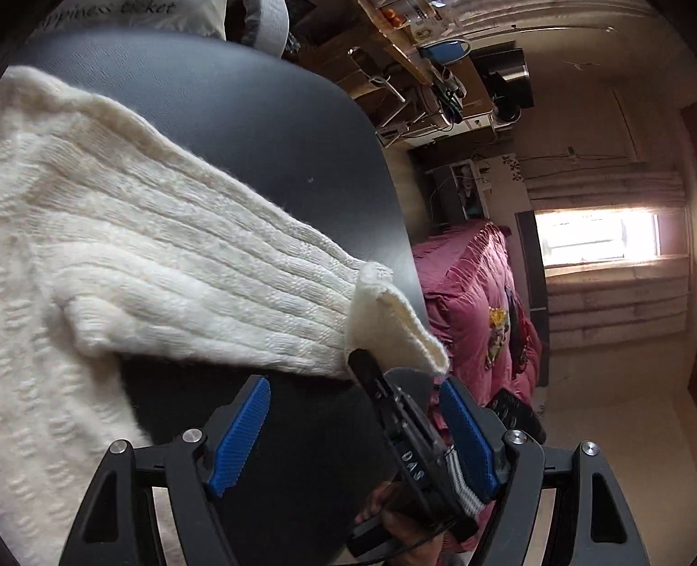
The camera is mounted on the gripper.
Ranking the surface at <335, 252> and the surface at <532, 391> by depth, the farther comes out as the surface at <532, 391>.
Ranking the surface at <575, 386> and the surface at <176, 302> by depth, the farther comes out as the surface at <575, 386>.
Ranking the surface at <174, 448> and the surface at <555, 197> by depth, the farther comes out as the surface at <555, 197>.
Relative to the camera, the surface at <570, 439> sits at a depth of 2.25 m.
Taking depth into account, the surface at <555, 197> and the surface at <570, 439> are 2.91 m apart.
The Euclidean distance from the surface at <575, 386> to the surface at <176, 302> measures 3.50 m.
